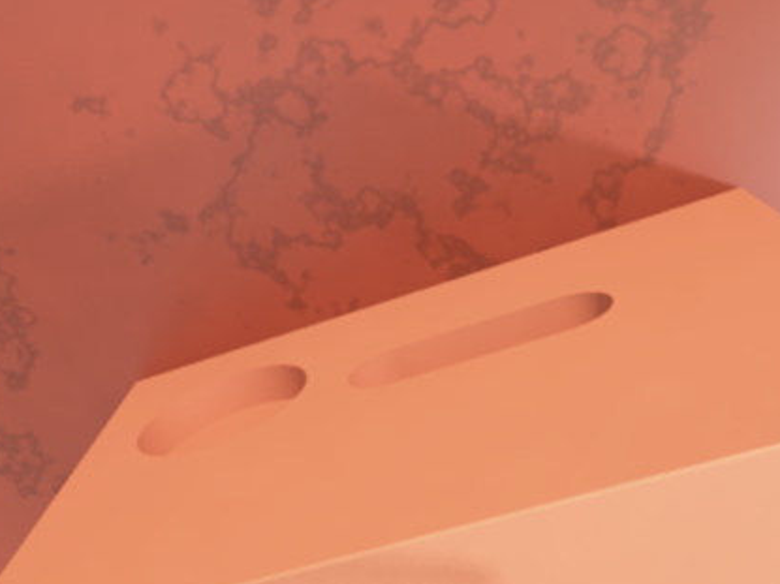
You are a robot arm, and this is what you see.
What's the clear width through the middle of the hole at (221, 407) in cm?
~5.0 centimeters.
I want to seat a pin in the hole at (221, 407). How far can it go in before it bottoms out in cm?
~1.1 centimeters.
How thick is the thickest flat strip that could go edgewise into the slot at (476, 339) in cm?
~2.4 centimeters.
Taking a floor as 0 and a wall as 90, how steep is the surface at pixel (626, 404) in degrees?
~90°.
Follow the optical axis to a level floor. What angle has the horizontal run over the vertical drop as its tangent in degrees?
~18°.
